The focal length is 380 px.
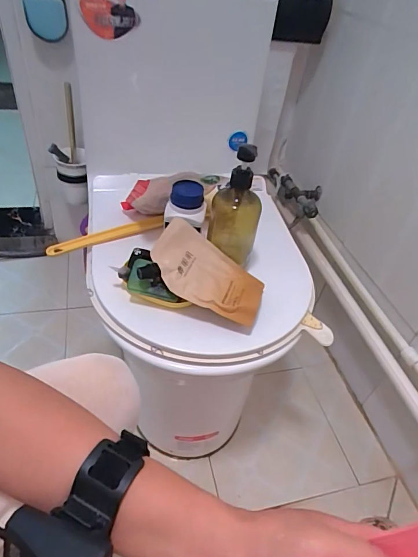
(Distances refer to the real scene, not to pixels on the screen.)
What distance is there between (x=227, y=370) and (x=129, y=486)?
0.941ft

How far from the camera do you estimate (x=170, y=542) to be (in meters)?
0.245

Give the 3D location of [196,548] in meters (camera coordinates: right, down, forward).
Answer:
(-0.008, 0.170, 0.241)

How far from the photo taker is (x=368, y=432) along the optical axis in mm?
913

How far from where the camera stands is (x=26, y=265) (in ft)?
3.615

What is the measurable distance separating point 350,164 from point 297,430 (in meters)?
0.722

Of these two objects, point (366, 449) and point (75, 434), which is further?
point (366, 449)

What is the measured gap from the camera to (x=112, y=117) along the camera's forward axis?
894mm

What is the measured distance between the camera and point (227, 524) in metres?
0.244

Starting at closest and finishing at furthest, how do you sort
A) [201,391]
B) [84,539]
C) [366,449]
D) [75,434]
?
[84,539]
[75,434]
[201,391]
[366,449]

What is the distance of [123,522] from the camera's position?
9.80 inches

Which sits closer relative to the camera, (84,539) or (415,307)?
(84,539)

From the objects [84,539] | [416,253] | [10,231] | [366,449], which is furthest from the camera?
[10,231]

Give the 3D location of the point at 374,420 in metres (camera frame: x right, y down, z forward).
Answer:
(0.399, 0.343, 0.921)

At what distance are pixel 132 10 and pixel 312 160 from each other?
737 millimetres

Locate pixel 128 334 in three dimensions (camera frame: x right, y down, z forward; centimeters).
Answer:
(-11.1, 7.8, 52.7)

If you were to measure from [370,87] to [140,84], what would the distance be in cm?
56.9

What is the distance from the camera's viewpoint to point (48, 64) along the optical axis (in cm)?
84.6

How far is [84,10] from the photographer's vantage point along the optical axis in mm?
600

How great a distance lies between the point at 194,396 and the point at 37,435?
1.388ft

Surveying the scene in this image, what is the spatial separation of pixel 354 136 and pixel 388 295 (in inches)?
19.31

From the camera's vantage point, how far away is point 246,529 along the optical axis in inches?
9.53

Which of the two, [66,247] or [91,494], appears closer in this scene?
[91,494]
